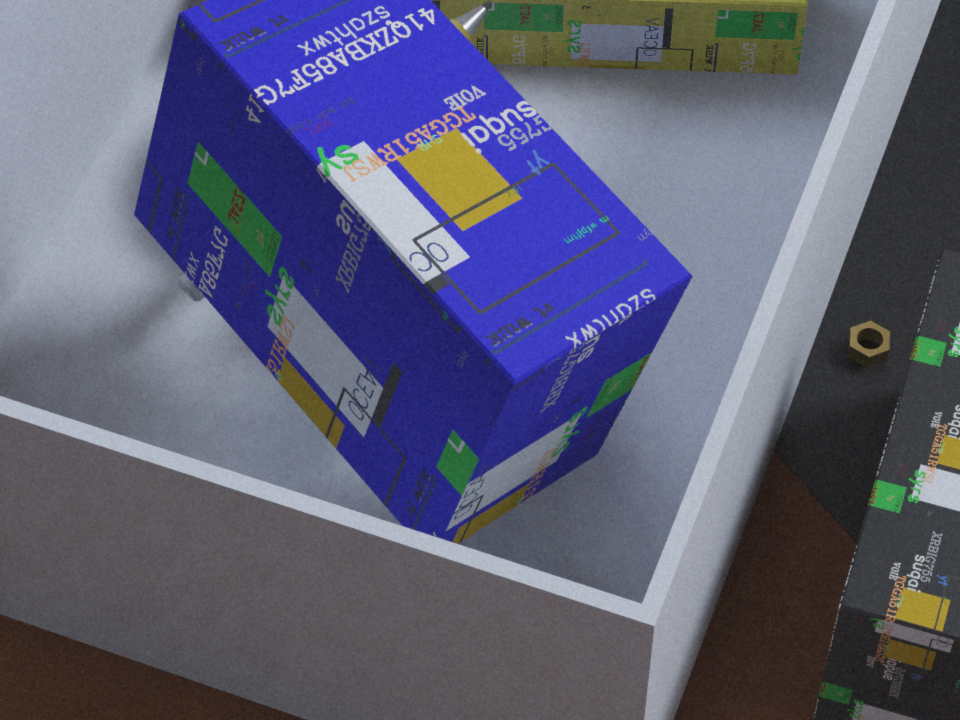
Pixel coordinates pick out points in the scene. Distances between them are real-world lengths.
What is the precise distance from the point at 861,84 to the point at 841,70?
163 mm

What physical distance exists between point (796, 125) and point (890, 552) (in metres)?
0.229

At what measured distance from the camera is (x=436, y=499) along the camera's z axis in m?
0.693

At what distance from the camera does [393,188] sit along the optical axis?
66.4 cm

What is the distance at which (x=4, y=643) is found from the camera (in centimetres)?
75.8

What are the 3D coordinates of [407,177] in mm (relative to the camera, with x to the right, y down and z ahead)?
(-19, -49, 667)

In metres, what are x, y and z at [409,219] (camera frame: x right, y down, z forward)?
(-0.019, -0.037, 0.659)

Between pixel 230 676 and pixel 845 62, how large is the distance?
32.5cm

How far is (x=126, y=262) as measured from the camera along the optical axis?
839 millimetres

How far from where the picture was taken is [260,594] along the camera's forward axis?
689mm

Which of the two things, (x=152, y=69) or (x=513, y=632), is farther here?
(x=152, y=69)

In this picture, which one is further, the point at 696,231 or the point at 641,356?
the point at 696,231

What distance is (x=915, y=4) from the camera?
817 millimetres

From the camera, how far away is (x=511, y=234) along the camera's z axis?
0.665 meters

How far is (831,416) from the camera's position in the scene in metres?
0.806

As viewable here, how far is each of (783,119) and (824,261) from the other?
114mm

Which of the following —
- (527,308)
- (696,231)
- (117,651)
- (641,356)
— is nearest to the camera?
(527,308)

